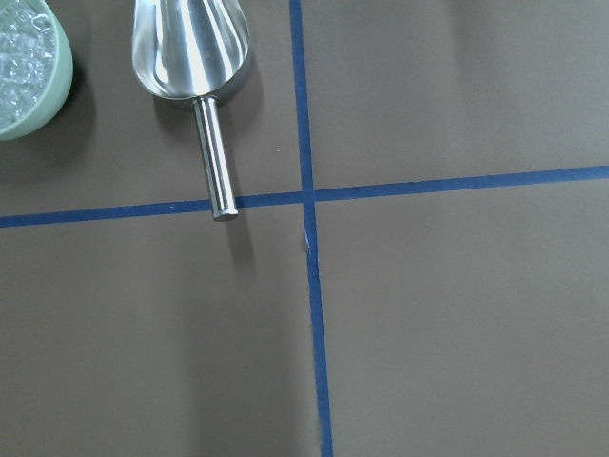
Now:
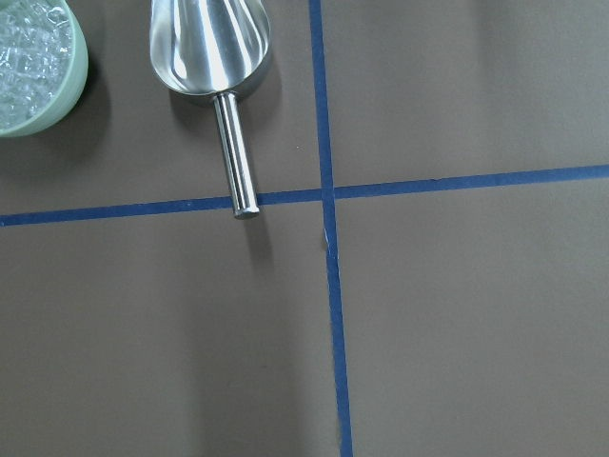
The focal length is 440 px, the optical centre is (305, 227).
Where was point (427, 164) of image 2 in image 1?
[406, 167]
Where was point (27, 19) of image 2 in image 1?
[13, 25]
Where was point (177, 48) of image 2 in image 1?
[159, 53]
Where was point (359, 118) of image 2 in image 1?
[339, 122]
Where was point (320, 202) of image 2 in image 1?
[300, 204]
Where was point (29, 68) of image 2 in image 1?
[14, 73]
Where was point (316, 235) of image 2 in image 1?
[296, 237]
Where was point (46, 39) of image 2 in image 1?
[31, 45]
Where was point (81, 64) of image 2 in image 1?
[65, 69]
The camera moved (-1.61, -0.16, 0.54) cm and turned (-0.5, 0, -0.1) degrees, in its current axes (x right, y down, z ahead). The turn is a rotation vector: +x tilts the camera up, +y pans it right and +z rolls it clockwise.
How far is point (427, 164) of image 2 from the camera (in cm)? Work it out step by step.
In image 1: (406, 167)
Lens distortion: small
With the camera's turn undone = (406, 167) rotated by (0.5, 0, 0.1) degrees = (406, 163)
Disparity in x = 406 - 427 = -21 px
Pixels from centre = 406 - 305 = 101 px
Depth = (focal length · move right - pixels from centre · move ahead) / disparity = (440 · (-1.61) - 101 · 0.54) / (-21) = (-708.4 - 54.54) / (-21) = -762.94 / (-21) = 36.3 cm
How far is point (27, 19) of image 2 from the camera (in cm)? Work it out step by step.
In image 1: (13, 25)
Lens distortion: small
With the camera's turn undone = (13, 25) rotated by (0.5, 0, 0.1) degrees = (12, 20)
Disparity in x = 12 - 27 = -15 px
Pixels from centre = 12 - 305 = -293 px
Depth = (focal length · move right - pixels from centre · move ahead) / disparity = (440 · (-1.61) - (-293) · 0.54) / (-15) = (-708.4 - (-158.22)) / (-15) = -550.18 / (-15) = 36.7 cm
